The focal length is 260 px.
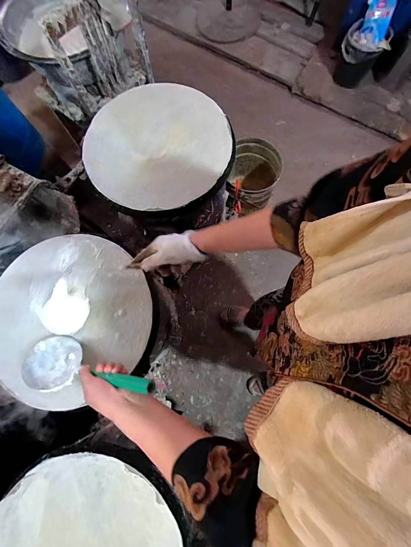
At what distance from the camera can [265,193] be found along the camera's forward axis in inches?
49.32

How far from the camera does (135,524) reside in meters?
0.486

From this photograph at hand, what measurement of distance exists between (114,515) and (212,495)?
32.1 centimetres

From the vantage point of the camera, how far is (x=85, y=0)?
76.2cm

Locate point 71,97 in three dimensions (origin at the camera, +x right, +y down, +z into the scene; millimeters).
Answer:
(-572, -751, 1115)

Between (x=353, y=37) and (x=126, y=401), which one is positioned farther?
(x=353, y=37)

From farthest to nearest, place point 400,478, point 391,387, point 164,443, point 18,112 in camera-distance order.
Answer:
point 18,112 → point 164,443 → point 391,387 → point 400,478

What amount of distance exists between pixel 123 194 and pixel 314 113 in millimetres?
1487

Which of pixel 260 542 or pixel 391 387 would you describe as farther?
pixel 260 542

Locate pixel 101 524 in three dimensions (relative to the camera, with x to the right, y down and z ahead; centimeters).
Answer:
(-19.8, 47.7, 49.5)

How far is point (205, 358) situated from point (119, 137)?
43.33 inches

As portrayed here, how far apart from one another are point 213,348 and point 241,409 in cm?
33.7

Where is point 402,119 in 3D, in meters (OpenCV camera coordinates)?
(1.145, -0.893, 1.517)

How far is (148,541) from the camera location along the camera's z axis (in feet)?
1.572

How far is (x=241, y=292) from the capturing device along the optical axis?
4.763ft

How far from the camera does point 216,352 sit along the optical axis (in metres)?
1.397

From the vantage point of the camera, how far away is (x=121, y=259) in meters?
0.613

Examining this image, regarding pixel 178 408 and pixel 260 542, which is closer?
pixel 260 542

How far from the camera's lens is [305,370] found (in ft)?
0.949

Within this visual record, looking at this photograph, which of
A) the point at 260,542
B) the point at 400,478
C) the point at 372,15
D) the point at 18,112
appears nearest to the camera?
the point at 400,478

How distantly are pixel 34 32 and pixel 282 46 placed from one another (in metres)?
1.341

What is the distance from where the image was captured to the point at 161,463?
1.184ft

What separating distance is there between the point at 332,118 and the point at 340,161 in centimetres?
26.0
